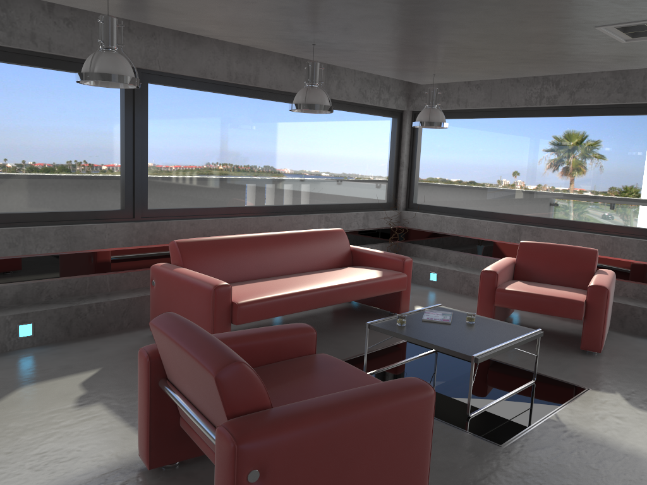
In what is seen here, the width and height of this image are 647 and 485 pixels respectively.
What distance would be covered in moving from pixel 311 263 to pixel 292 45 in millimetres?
2279

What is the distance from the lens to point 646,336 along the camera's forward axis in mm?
5876

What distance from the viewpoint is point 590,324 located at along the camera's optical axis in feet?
16.9

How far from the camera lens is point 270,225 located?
6764 mm

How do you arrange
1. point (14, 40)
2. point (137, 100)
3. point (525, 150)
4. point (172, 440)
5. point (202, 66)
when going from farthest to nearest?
point (525, 150)
point (202, 66)
point (137, 100)
point (14, 40)
point (172, 440)

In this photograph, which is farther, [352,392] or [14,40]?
[14,40]

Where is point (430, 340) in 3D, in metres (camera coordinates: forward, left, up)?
(4.04, -0.77, -0.70)

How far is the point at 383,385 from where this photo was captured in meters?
2.52

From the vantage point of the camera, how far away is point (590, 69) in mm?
5323

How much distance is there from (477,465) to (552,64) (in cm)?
371

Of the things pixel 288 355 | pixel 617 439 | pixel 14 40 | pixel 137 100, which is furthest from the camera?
pixel 137 100

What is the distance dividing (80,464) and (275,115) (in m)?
4.71

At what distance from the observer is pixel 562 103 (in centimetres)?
671

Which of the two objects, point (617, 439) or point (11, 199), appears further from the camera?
point (11, 199)

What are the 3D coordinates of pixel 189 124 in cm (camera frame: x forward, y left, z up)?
(597, 143, 126)

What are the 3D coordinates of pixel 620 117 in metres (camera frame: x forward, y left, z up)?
(6.44, -3.42, 1.43)

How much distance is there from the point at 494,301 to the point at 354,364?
1.77 meters

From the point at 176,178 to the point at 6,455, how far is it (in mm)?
3445

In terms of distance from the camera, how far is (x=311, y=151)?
7.27 meters

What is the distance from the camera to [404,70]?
5.88 meters

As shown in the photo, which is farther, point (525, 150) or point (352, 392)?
point (525, 150)

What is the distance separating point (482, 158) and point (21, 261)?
5743 mm

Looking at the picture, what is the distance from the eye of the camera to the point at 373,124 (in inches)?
317
